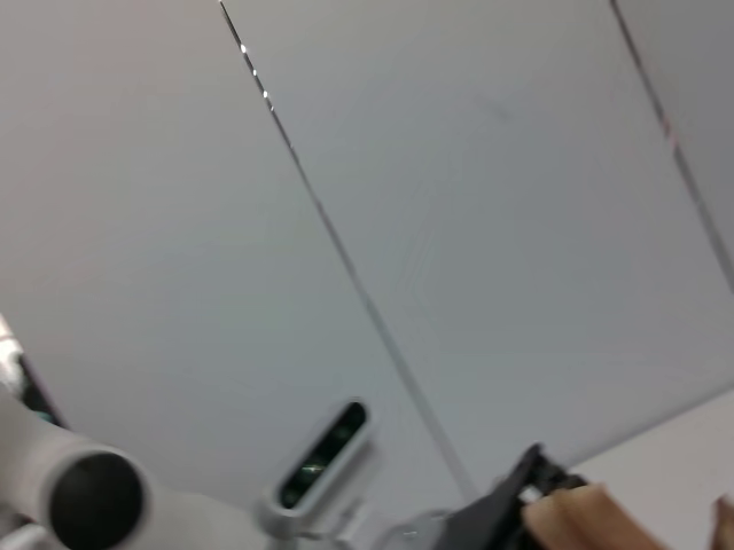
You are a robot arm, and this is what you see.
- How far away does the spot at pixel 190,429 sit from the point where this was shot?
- It's about 87.9 cm away.
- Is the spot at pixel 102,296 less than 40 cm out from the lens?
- no
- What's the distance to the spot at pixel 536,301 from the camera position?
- About 87.8 cm from the camera.
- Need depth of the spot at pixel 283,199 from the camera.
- It's 84.9 cm away.
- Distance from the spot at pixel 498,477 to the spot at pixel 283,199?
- Straight line: 45.0 cm.
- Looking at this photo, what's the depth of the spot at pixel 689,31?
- I'd say 80.9 cm.
